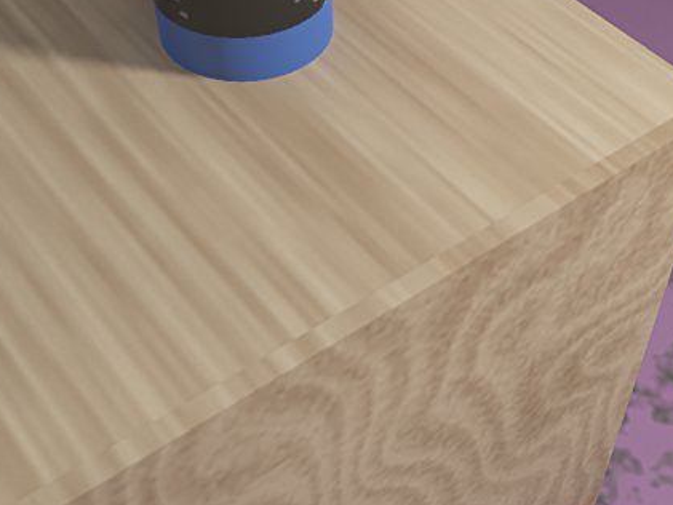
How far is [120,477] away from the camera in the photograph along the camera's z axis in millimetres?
216

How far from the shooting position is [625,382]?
377mm

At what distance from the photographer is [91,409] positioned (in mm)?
225

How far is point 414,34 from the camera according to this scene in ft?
1.02

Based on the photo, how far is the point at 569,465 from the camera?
0.40 m

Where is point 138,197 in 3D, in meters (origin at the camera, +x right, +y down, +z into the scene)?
(-0.049, -0.014, 0.267)

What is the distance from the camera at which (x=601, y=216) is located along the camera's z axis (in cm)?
27.8

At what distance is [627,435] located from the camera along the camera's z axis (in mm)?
482

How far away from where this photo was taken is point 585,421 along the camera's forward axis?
14.78 inches

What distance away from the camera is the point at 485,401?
307 mm
